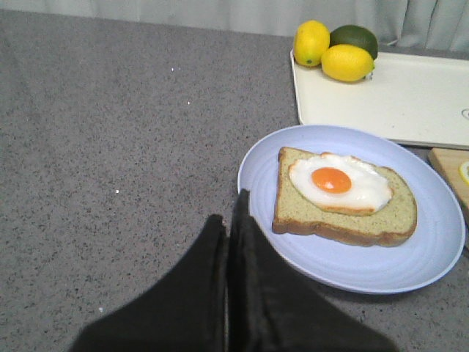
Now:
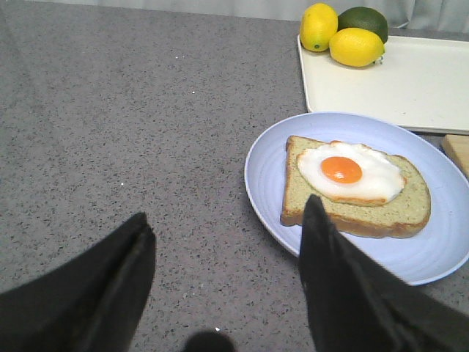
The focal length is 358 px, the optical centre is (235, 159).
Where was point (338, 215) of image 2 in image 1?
[328, 224]
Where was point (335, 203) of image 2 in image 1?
[325, 212]
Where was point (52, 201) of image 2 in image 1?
[47, 207]
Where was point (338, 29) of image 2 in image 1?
[330, 46]
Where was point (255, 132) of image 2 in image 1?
[248, 142]
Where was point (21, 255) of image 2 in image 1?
[15, 260]
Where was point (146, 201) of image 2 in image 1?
[140, 208]
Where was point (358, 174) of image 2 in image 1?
[348, 185]
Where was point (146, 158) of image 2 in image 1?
[141, 166]
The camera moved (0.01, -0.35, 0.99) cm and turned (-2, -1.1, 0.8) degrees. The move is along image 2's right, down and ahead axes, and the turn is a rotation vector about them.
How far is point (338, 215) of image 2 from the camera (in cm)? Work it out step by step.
In image 1: (328, 224)
Lens distortion: small
With the camera's turn undone = (328, 224) rotated by (2, 1.1, -0.8) degrees = (336, 210)
Shift in y = 210 - 215 = -5 px, too small to triangulate
Depth ~ 33.4 cm
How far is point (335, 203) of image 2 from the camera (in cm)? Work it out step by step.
In image 1: (325, 212)
Lens distortion: small
With the camera's turn undone = (325, 212) rotated by (2, 1.1, -0.8) degrees = (333, 198)
Shift in y = 198 - 203 = -5 px, too small to triangulate
Depth ~ 34.2 cm
